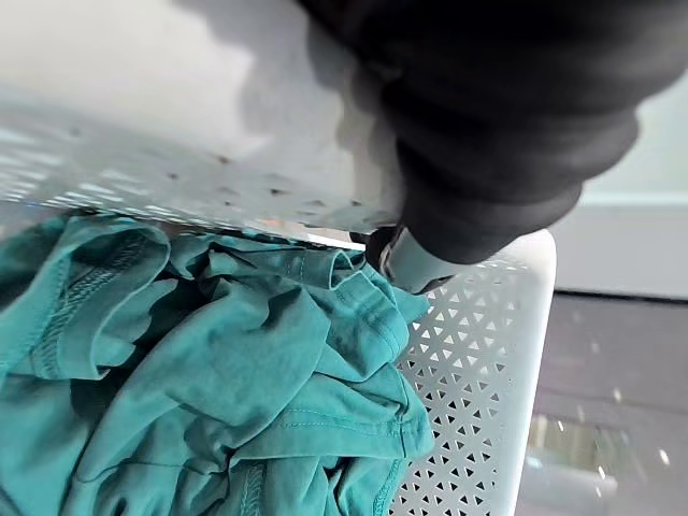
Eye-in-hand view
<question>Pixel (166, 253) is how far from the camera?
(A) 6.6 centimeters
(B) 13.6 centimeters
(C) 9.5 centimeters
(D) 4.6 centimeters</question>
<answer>B</answer>
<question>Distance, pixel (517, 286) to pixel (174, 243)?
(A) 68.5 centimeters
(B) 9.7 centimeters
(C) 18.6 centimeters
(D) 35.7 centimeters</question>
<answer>C</answer>
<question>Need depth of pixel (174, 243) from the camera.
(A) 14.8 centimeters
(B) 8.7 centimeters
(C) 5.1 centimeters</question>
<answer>A</answer>
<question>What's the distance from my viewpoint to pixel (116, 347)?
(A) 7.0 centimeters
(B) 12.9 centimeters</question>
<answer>B</answer>
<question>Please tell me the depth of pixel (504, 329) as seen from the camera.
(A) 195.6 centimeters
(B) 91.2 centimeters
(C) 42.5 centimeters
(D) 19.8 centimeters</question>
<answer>D</answer>
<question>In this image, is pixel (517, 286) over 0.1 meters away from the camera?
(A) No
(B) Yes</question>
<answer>B</answer>
